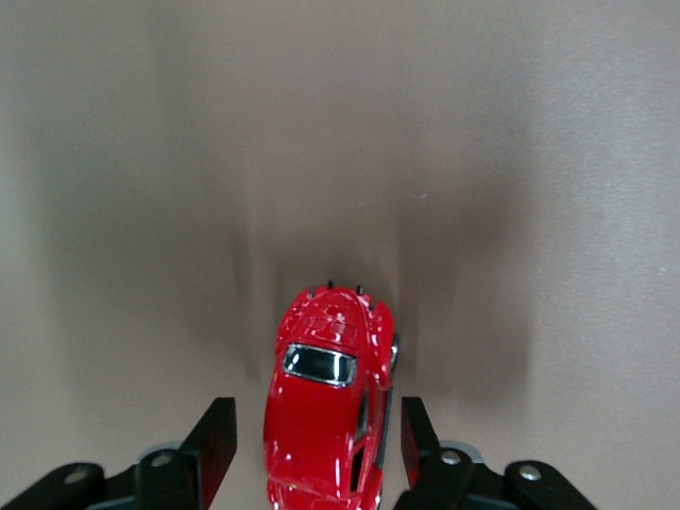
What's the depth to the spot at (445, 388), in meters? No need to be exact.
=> About 0.16 meters.
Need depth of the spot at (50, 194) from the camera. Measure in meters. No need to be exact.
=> About 0.20 meters.
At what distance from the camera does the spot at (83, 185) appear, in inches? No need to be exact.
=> About 8 inches.
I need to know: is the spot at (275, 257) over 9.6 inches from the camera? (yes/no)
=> No.
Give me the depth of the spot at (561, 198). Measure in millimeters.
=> About 133 millimeters.
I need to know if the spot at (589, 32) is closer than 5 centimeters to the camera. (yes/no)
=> No.
